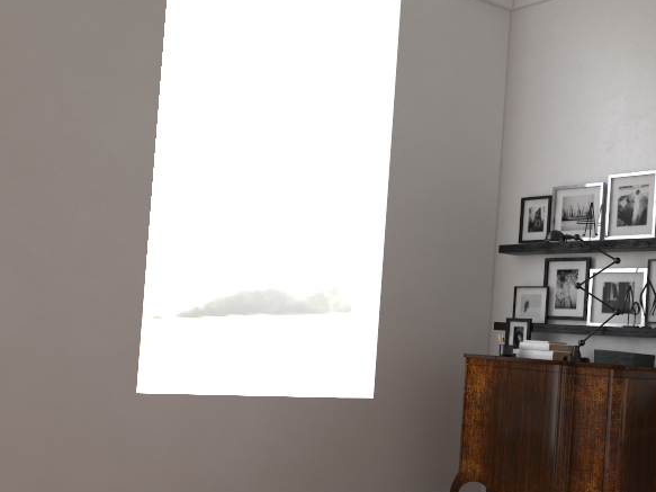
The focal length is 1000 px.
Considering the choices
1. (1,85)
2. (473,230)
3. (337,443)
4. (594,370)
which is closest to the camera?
(1,85)

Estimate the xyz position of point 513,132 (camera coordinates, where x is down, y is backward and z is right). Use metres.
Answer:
(-0.79, -7.00, 1.30)

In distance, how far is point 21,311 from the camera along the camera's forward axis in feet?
16.5

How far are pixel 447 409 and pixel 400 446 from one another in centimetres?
47

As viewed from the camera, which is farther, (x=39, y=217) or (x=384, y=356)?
(x=384, y=356)

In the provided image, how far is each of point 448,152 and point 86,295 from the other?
2726 millimetres

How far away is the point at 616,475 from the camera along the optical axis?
5236 mm

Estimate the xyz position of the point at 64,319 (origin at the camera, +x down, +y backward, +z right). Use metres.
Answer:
(0.38, -5.14, -1.34)

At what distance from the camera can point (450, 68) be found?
6.80 meters

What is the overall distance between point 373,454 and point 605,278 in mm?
1841

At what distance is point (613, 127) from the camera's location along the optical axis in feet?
20.6

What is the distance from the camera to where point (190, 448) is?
18.2ft

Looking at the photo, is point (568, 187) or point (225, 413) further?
point (568, 187)

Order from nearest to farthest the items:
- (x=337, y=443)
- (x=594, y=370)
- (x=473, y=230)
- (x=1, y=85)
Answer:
(x=1, y=85) → (x=594, y=370) → (x=337, y=443) → (x=473, y=230)

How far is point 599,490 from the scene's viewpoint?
527 cm

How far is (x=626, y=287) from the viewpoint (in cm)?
603

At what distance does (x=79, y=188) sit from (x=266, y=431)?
176cm

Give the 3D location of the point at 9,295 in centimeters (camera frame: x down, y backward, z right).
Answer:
(25, -498, -156)

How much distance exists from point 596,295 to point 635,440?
115cm

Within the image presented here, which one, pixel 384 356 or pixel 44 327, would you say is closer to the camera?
pixel 44 327

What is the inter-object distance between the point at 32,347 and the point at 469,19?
3712 millimetres

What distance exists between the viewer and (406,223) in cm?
652

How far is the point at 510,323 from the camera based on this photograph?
6.55m
